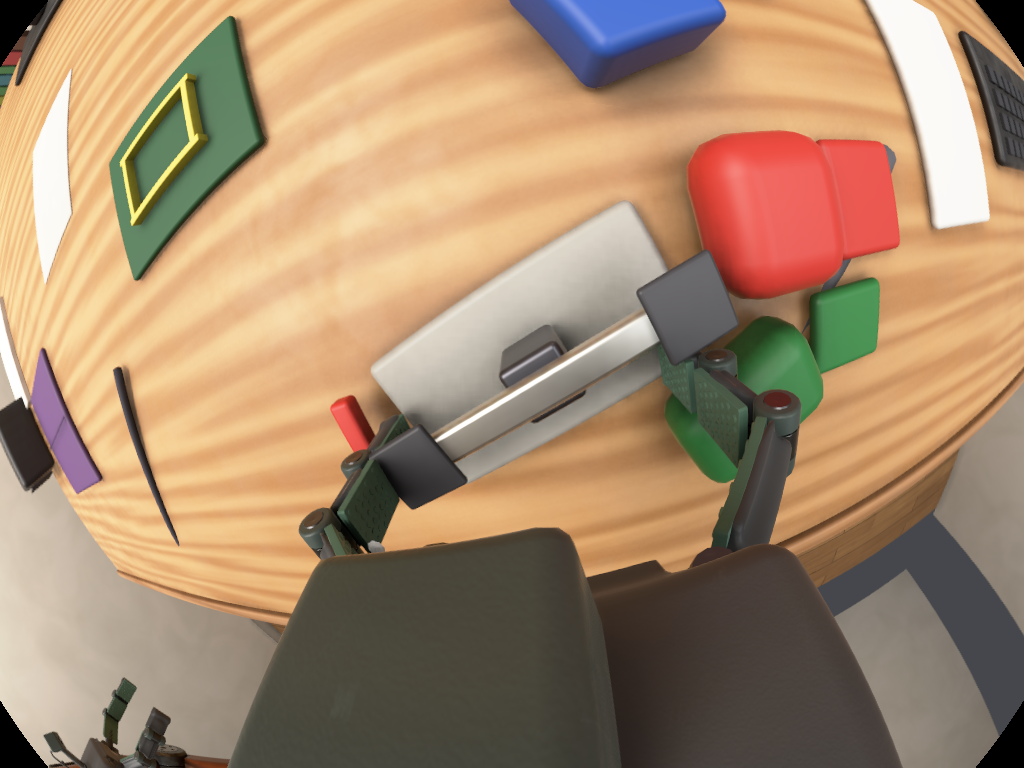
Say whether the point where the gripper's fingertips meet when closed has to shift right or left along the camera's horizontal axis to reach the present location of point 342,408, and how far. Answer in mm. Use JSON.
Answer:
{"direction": "left", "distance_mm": 99}

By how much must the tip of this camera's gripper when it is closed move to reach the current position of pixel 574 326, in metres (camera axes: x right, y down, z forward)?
(0.021, -0.037, 0.000)

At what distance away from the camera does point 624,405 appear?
7.89 inches

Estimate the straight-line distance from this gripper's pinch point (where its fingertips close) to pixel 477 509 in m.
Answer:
0.107

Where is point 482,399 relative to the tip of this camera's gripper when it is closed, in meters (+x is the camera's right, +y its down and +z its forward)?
(-0.025, -0.001, 0.015)

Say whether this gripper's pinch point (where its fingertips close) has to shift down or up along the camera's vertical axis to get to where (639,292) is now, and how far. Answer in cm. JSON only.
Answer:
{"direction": "up", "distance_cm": 4.1}

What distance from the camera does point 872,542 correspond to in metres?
1.314

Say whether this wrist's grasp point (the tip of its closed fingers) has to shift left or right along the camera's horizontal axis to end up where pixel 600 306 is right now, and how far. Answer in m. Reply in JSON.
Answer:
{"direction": "right", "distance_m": 0.033}

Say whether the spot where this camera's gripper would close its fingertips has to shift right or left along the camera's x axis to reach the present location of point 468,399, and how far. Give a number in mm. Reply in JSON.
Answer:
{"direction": "left", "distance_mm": 32}

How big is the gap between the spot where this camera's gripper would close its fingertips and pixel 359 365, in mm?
105

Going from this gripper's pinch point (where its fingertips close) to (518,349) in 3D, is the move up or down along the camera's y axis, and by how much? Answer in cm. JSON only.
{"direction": "up", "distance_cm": 2.4}

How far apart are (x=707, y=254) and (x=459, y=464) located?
16.4 cm

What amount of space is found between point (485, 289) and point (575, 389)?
66 millimetres

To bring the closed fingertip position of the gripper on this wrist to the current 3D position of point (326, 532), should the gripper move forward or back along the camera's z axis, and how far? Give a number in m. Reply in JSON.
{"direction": "back", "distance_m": 0.067}

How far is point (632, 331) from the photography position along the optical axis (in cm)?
12.8

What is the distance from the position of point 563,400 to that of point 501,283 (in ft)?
0.210

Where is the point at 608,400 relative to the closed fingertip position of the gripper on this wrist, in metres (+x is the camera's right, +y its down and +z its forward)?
(0.041, 0.000, 0.014)

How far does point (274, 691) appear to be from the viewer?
19 mm

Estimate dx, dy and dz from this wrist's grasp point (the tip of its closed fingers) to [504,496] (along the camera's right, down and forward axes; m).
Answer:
(-0.014, 0.065, 0.060)

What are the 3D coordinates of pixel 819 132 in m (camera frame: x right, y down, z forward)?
(0.184, -0.150, 0.123)
